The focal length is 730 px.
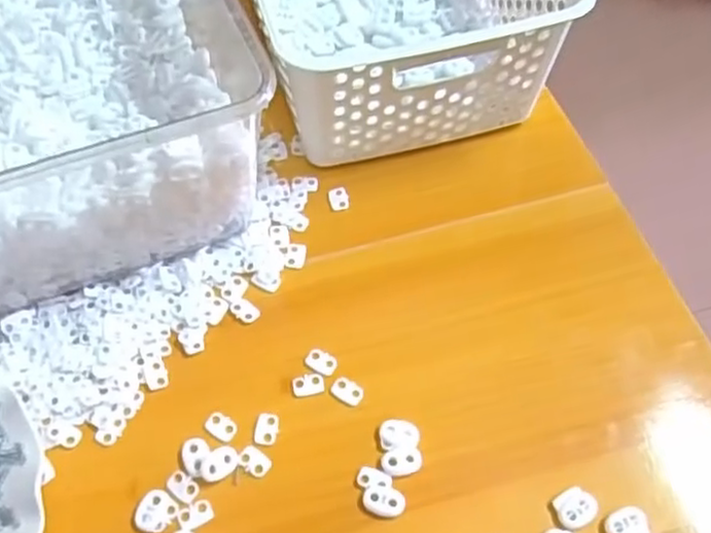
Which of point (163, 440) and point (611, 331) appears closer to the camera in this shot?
point (163, 440)

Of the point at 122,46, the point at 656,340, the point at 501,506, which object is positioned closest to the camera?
the point at 501,506

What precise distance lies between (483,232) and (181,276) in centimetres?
20.6

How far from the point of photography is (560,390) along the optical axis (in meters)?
0.45

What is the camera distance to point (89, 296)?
1.509 ft

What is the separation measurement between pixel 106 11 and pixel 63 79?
64mm

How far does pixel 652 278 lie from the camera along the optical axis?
47.6 cm

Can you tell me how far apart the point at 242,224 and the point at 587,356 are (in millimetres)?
235

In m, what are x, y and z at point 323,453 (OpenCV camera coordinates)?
(-0.018, 0.107, 0.417)

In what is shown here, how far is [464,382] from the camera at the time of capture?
45.1 cm

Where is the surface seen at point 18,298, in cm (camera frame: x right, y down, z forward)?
(-21.0, 2.0, 44.3)

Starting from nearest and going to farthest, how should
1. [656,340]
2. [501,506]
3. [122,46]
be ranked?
1. [501,506]
2. [656,340]
3. [122,46]

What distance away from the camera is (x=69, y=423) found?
16.53 inches

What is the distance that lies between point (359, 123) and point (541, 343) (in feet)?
0.61

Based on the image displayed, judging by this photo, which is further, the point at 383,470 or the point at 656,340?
the point at 656,340

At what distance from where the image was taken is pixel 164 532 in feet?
1.28

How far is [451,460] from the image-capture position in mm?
419

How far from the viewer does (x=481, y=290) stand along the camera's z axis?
485mm

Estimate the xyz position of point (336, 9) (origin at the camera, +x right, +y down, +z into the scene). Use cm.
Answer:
(-1.5, -20.1, 56.8)

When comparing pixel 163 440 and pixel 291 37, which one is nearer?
pixel 163 440

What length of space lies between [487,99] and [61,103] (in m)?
0.30

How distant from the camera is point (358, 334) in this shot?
1.503ft

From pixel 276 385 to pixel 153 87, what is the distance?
224 millimetres
